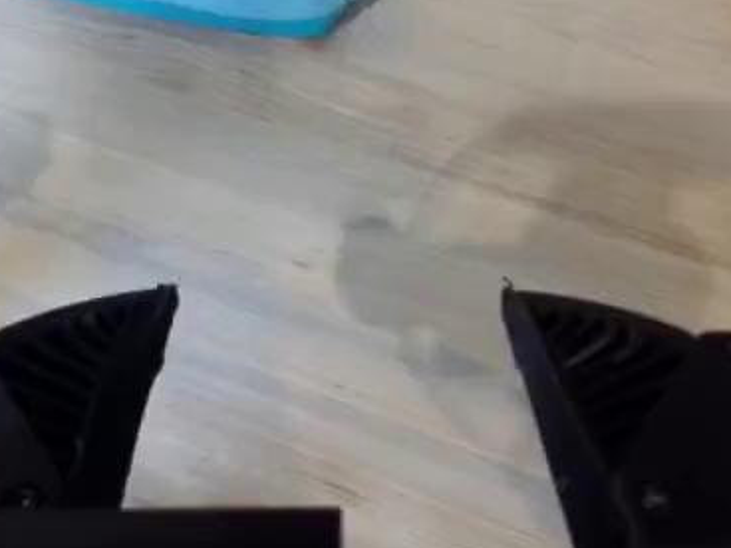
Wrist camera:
Okay, the spot at (479, 132) versus the spot at (177, 441): which one's closer to the camera?
Answer:
spot at (479, 132)
Tell me the distance from the viewpoint to the spot at (350, 511). [cm] Digits only.
Answer:
45.2
Compute the depth of the spot at (604, 14) in camera coordinates. [cm] Digits only.
Answer:
38.0
Report the depth value at the spot at (525, 20). [cm] Digits only.
Answer:
38.6
